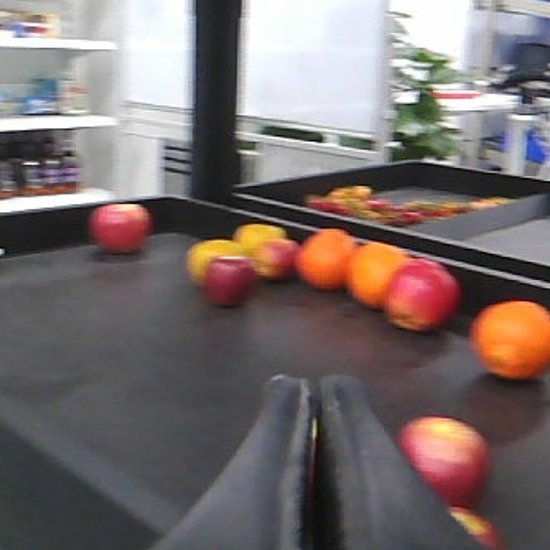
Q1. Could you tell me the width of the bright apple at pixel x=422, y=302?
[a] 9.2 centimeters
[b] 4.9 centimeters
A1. a

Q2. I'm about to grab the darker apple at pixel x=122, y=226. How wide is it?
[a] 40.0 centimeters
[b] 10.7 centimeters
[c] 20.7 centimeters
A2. b

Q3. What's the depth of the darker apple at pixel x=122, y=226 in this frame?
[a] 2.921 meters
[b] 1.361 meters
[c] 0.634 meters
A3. b

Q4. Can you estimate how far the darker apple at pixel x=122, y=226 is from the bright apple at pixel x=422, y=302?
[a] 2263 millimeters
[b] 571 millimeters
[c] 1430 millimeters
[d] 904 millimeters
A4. b

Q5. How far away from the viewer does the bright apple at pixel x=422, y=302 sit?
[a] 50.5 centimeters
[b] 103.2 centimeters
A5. b

